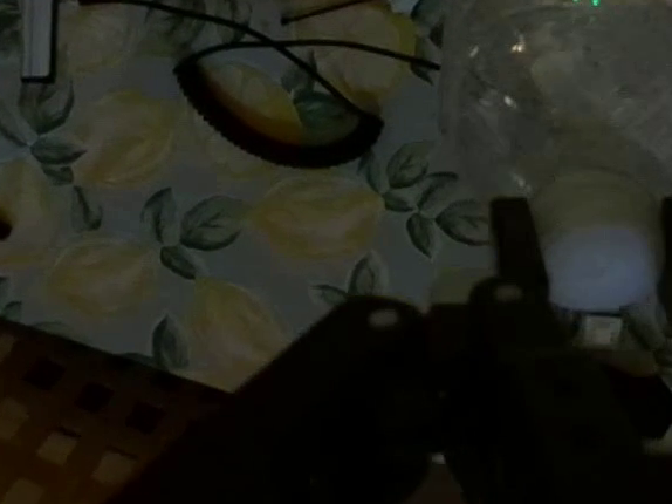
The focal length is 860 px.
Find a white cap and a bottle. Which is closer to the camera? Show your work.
White cap: at (600, 272), depth ≈ 16.0 cm
Bottle: at (575, 52), depth ≈ 18.2 cm
Comparison: 16.0 < 18.2
Closer: white cap
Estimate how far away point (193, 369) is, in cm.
63.5
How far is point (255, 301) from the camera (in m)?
0.611
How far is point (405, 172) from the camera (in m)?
0.568
